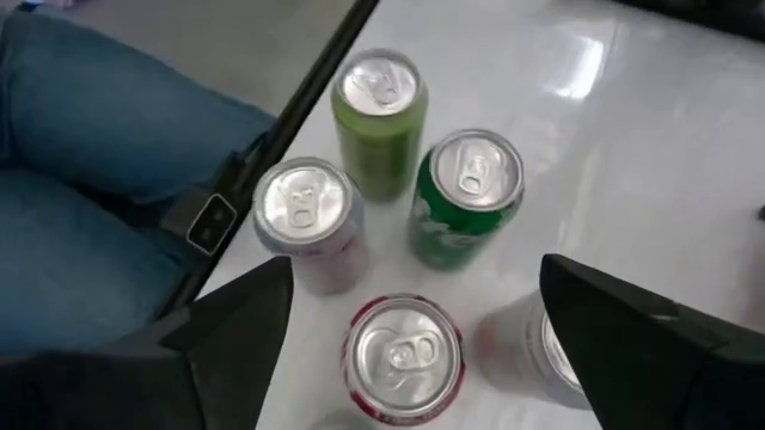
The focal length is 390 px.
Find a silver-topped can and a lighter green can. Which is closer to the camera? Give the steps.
Silver-topped can: pixel (308, 226), depth ≈ 21.3 cm
Lighter green can: pixel (381, 121), depth ≈ 24.6 cm
Depths: 21.3 < 24.6
Closer: silver-topped can
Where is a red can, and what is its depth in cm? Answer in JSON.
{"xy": [403, 358], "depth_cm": 18.8}
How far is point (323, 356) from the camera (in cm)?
30.4
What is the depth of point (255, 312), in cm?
8.2
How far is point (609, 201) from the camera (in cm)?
35.4
